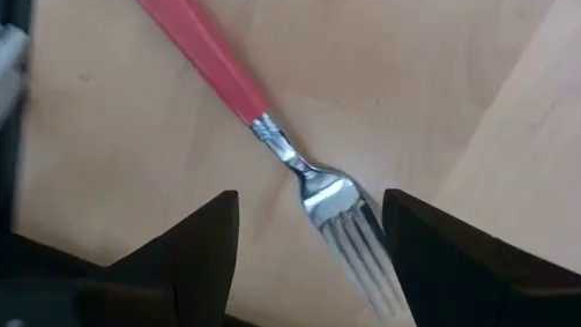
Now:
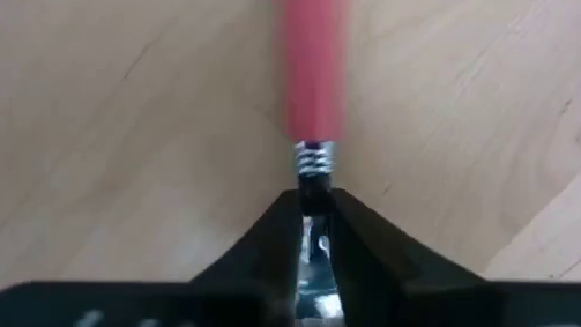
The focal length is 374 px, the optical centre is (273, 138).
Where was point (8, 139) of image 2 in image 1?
[123, 146]
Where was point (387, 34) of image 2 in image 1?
out of view
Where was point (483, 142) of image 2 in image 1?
[438, 41]
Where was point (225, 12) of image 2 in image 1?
[219, 16]
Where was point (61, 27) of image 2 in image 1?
[124, 66]
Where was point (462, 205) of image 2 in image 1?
[437, 93]
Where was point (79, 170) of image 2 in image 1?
[170, 152]
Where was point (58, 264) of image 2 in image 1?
[180, 212]
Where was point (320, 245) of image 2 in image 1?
moved
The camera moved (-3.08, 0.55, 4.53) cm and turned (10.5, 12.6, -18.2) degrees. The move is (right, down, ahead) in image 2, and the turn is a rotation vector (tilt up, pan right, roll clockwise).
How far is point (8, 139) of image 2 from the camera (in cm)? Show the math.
Match in image 1: (123, 146)
Lens distortion: small
Corrected for the turn = (123, 146) rotated by (-10.5, -12.6, 18.2) degrees = (10, 151)
Parallax in y = 151 - 139 = 12 px
Pixels from centre = 151 - 138 = 13 px
Depth = (focal length * move down - pixels from centre * move ahead) / parallax = (374 * 0.55 - 13 * 4.53) / 12 = (205.7 - 58.89) / 12 = 146.81 / 12 = 12.2 cm
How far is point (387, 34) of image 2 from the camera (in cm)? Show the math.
Match in image 1: out of view, so can't triangulate
Estimated depth ≈ 11.6 cm
